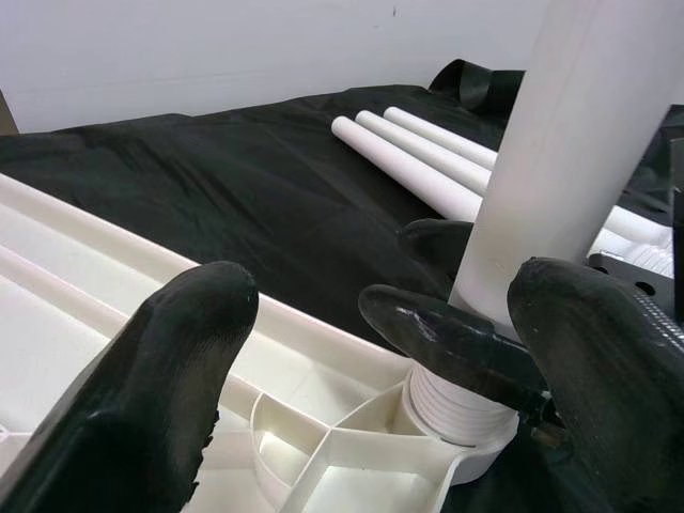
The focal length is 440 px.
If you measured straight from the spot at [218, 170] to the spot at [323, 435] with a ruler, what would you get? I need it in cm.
32.1
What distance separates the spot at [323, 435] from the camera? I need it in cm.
19.8
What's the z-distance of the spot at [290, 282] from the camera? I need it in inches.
13.1
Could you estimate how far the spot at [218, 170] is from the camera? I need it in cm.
44.1
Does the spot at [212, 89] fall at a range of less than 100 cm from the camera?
Yes
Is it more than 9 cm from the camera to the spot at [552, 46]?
Yes
